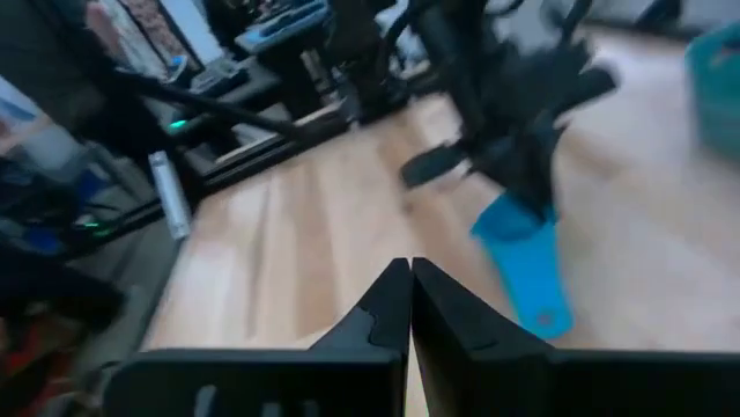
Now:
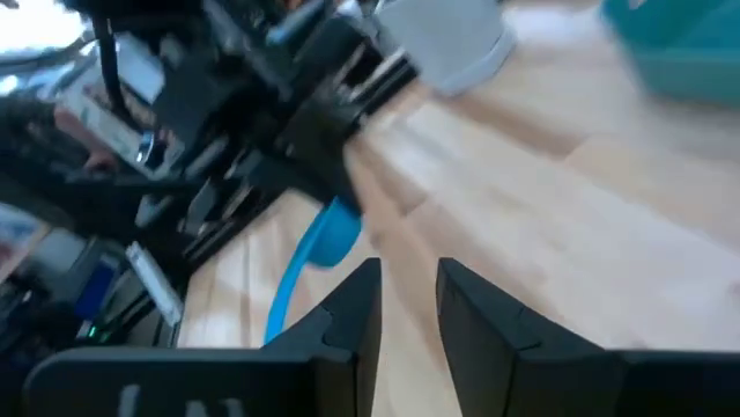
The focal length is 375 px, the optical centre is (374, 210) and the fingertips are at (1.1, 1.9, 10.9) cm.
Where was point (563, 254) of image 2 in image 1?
[598, 264]
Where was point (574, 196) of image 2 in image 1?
[613, 213]
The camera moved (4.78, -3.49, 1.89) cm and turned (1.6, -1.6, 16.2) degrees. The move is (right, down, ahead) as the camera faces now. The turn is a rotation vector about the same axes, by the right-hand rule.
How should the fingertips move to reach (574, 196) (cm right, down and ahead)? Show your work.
Match in image 1: (613, 213)
Lens distortion: small
Without the rotation = (613, 213) rotated by (-1.6, 1.6, -16.2) degrees = (620, 154)
Disparity in x = 620 - 574 = 46 px
Pixels from centre = 620 - 374 = 246 px
Depth = (focal length * move right - pixels from centre * move ahead) / disparity = (375 * 4.78 - 246 * 1.89) / 46 = (1792.5 - 464.94) / 46 = 1327.56 / 46 = 28.9 cm
Right of the camera = (x - centre x) * depth / focal length = (574 - 374) * 28.9 / 375 = 15.4 cm
Down from the camera = (y - centre y) * depth / focal length = (196 - 210) * 28.9 / 375 = -1.1 cm
Offset = (right, down, depth) - fingertips = (15.4, -1.1, 28.9) - (1.1, 1.9, 10.9) = (14.3, -3.0, 18.0) cm
Is that point where the fingertips would close? no
